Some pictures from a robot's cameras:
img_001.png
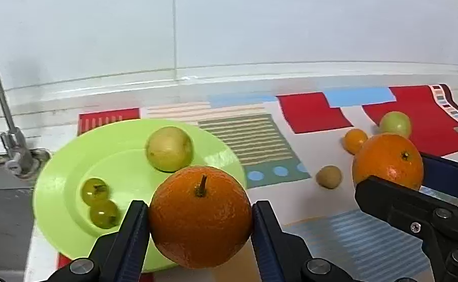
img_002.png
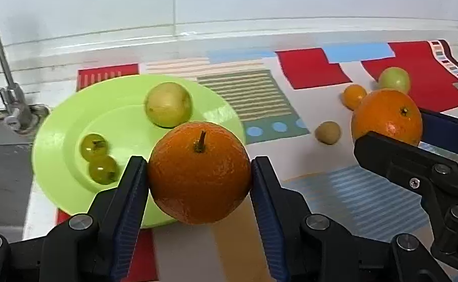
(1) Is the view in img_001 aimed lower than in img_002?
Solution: No
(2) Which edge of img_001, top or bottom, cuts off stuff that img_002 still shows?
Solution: Bottom
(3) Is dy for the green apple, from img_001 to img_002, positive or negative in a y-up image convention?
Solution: Positive
